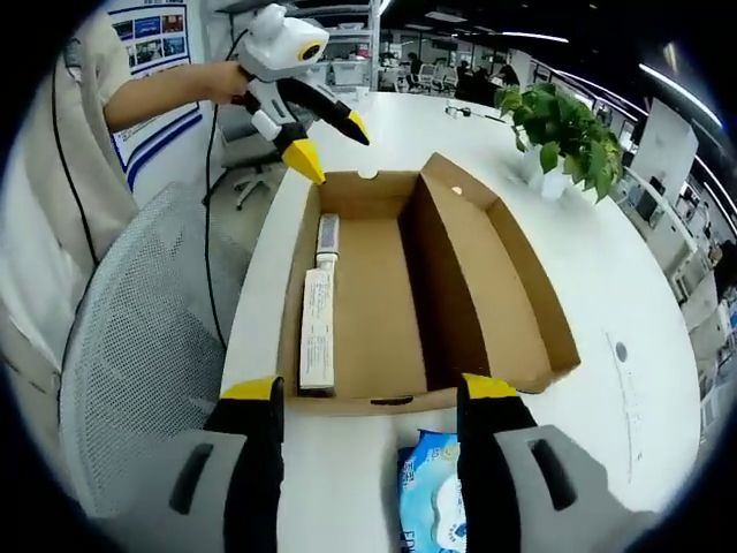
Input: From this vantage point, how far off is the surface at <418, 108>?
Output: 94.6 cm
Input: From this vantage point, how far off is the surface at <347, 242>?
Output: 35.0 cm
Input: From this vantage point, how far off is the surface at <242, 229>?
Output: 151.0 cm
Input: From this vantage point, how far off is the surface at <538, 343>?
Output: 22.1 cm
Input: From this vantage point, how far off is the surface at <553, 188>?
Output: 46.8 cm
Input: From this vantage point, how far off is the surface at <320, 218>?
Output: 34.5 cm
